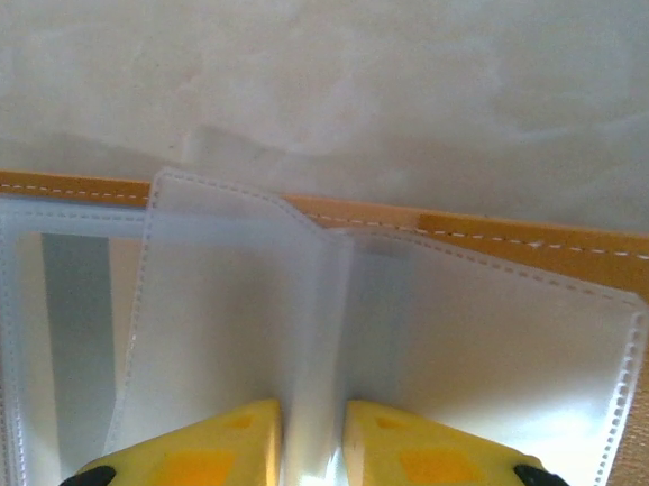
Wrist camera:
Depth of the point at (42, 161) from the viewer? about 10.2 centimeters
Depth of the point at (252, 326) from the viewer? about 8.3 centimeters
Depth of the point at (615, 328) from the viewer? about 7.2 centimeters
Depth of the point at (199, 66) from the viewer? about 8.8 centimeters
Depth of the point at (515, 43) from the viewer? about 7.4 centimeters
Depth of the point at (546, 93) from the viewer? about 7.4 centimeters
